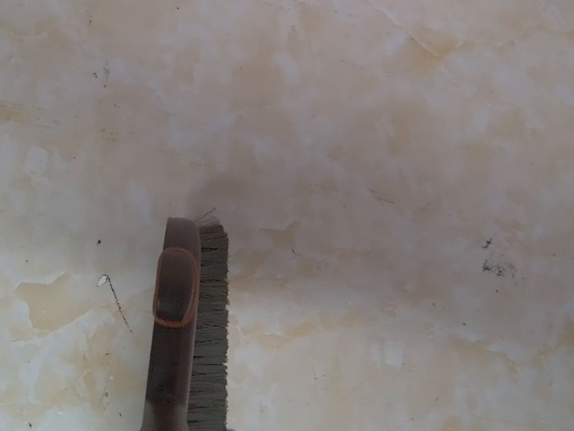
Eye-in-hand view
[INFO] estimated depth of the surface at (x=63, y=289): 0.240 m
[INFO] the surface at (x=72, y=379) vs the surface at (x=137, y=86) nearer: the surface at (x=72, y=379)
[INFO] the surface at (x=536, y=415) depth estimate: 0.360 m
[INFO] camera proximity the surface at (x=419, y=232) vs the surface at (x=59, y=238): the surface at (x=59, y=238)
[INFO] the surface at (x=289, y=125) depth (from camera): 0.317 m
